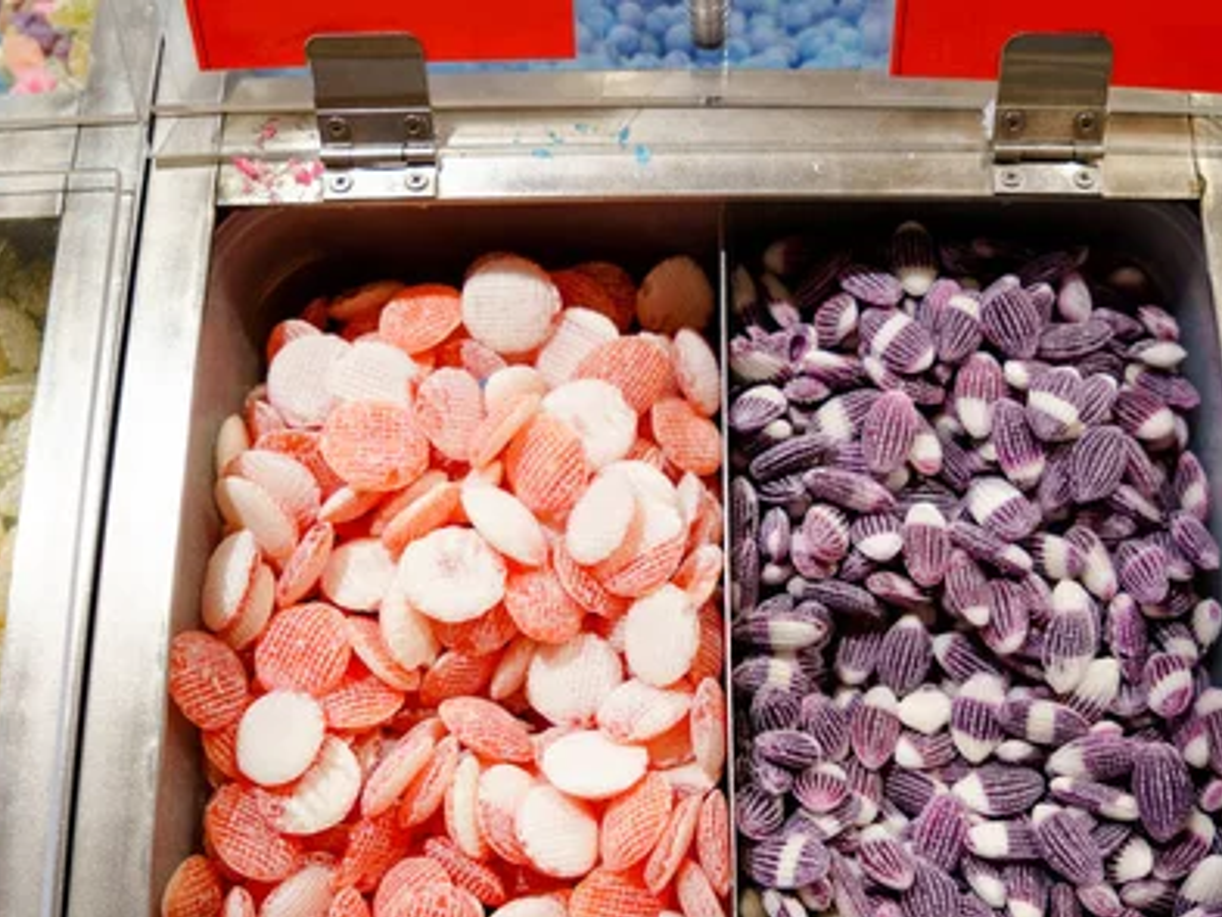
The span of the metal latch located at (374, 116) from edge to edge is 4 centimeters.
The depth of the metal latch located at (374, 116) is 64 centimeters.
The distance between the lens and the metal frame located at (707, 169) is 64 centimeters.
